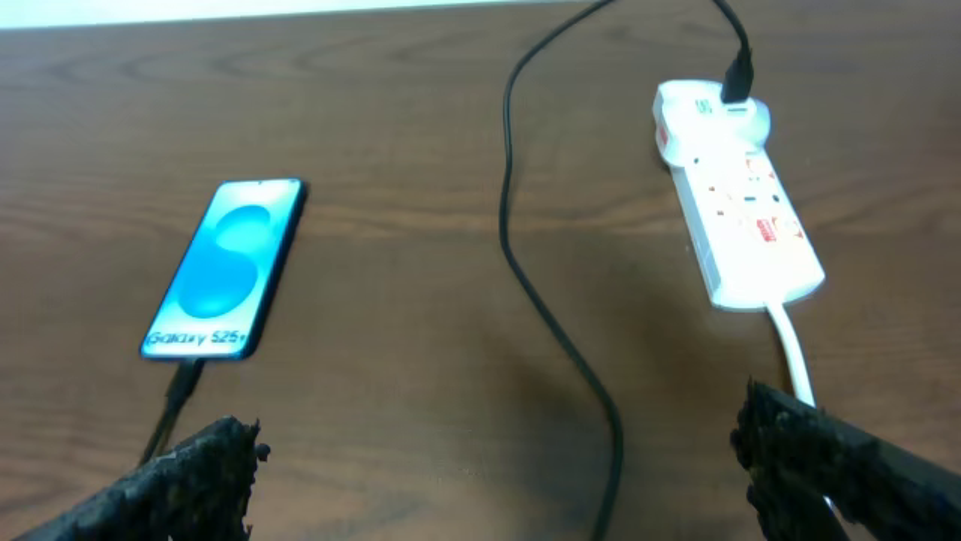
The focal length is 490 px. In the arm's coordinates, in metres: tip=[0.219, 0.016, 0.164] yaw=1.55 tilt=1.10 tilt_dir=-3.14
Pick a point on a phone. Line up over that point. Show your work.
Phone: pixel (212, 314)
Going straight down, the gripper lands: below the picture
Offset right in the picture: about -0.185 m
Offset up in the picture: about 0.144 m
Picture right, in the arm's axes = (cos(yaw), sin(yaw)) = (cos(1.55), sin(1.55)) = (0.021, 1.000)
Picture up, in the arm's axes = (-sin(yaw), cos(yaw)) = (-1.000, 0.021)
Move = offset right * picture right + offset up * picture up = -0.185 * (0.021, 1.000) + 0.144 * (-1.000, 0.021) = (-0.148, -0.182) m
New position = tip + move = (0.219, 0.016) + (-0.148, -0.182) = (0.071, -0.166) m
Distance to move = sqrt((-0.148)^2 + (-0.182)^2) = 0.235 m
Lined up before moving (within 0.02 m)? 0.235 >= 0.02, so no
